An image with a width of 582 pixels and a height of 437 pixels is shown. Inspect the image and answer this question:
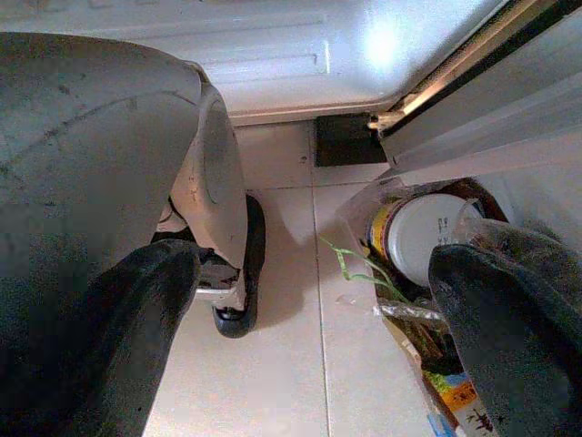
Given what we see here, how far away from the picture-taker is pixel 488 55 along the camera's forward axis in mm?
227

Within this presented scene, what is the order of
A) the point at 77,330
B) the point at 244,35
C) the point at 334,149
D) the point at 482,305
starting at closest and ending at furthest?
the point at 77,330 → the point at 482,305 → the point at 244,35 → the point at 334,149

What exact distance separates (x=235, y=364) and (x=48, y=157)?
1.757 feet

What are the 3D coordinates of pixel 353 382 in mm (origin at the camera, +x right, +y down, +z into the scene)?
(92, 253, 548)

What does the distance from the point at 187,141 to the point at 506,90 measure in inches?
7.15

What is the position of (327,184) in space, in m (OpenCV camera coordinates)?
(0.054, -0.044, 0.553)

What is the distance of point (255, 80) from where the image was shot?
15.08 inches

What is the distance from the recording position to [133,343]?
6.4 cm

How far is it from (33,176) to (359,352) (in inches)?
21.35

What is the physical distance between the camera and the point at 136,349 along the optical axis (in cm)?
6.6

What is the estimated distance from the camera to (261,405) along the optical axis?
1.815 feet

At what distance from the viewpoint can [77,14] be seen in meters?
0.364

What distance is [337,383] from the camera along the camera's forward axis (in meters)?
0.550

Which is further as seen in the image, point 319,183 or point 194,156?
point 319,183

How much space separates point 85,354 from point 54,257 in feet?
0.091

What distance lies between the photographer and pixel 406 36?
0.333m

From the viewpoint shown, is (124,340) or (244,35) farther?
(244,35)
